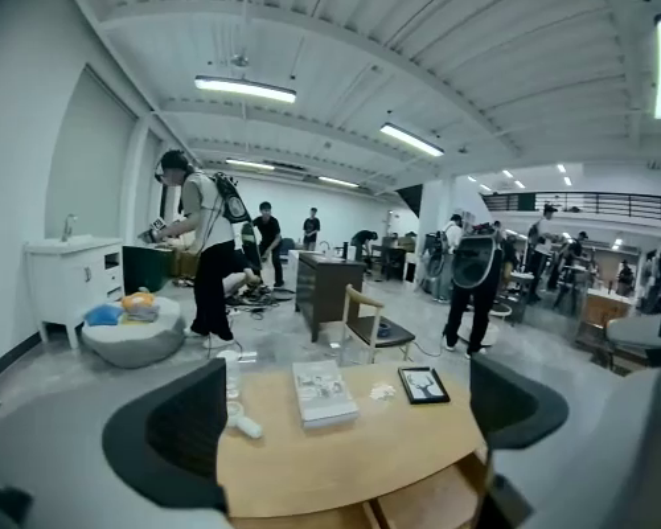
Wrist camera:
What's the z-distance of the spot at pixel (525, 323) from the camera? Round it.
91 in.

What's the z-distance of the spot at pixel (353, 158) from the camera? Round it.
173 in.

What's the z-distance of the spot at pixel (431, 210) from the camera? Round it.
174 in.

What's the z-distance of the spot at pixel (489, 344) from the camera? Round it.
66 in.

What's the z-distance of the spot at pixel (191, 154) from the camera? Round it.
160 in.

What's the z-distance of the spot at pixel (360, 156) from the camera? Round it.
168 in.

